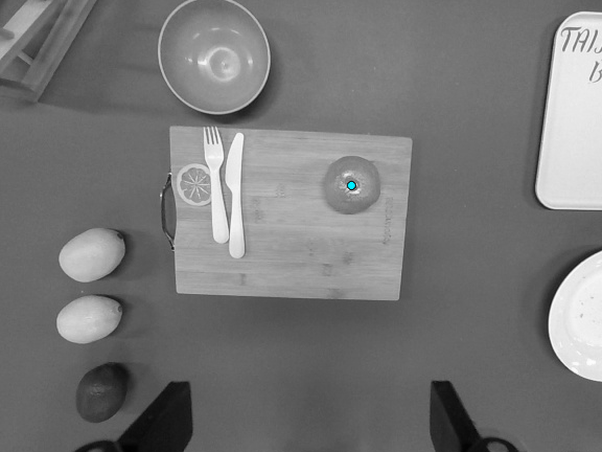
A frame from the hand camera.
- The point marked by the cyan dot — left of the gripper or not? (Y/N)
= N.
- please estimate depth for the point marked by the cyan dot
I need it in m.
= 0.511
